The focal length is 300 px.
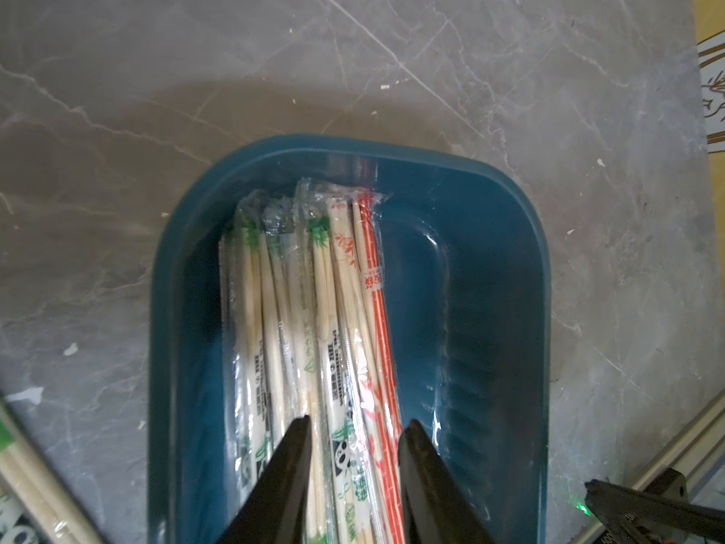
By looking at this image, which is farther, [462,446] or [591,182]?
[591,182]

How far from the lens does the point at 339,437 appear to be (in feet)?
0.486

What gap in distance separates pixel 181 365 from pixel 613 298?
33.3cm

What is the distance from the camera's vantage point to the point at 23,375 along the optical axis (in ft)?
0.394

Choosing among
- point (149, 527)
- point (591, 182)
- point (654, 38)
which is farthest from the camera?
point (654, 38)

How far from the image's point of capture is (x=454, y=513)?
62 mm

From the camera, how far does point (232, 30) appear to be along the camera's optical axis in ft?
0.478

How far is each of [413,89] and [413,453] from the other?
0.609ft

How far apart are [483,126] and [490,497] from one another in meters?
0.214

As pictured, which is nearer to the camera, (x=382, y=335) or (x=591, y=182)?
(x=382, y=335)

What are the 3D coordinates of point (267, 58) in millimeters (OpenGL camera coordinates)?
(-50, 104, -153)

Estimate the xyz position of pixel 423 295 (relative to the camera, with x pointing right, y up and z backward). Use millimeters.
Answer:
(38, -13, -191)

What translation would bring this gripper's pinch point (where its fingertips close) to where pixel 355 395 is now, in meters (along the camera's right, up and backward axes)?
(0.000, -0.009, -0.055)

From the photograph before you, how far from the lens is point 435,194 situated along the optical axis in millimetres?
151

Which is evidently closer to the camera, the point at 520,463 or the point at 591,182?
the point at 520,463

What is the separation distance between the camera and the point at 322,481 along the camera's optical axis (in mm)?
148

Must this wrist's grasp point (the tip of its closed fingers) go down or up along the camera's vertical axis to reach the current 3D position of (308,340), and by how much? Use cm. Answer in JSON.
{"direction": "up", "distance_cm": 1.9}

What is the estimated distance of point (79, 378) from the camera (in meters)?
0.128

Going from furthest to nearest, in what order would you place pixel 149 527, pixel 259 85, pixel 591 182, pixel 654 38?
1. pixel 654 38
2. pixel 591 182
3. pixel 259 85
4. pixel 149 527

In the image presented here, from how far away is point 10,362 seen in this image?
11.8 cm

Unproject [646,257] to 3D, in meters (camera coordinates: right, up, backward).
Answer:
(0.265, 0.013, -0.295)

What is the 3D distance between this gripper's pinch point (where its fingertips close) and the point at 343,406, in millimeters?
54

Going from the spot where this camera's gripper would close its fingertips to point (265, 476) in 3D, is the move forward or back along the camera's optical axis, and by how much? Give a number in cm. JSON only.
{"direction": "back", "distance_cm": 2.7}

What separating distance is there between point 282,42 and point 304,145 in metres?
0.096

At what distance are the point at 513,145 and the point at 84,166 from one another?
0.830 feet

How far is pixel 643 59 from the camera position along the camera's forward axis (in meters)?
0.282

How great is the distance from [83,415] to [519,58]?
326mm
